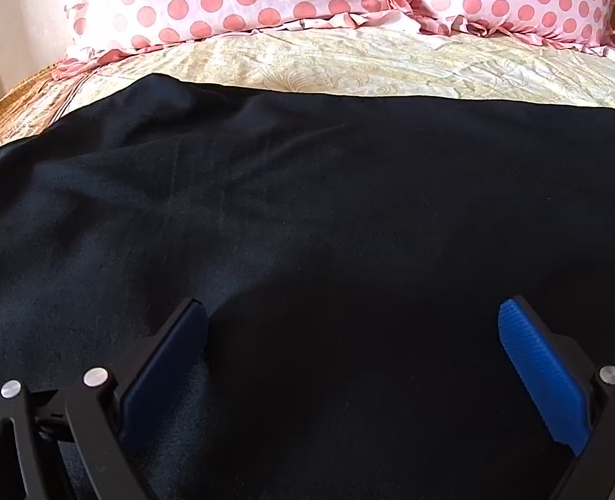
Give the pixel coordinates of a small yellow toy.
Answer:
I can't tell, because I don't see any small yellow toy.
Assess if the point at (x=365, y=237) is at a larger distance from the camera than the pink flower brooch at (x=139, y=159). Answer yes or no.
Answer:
I can't find the pink flower brooch in this picture.
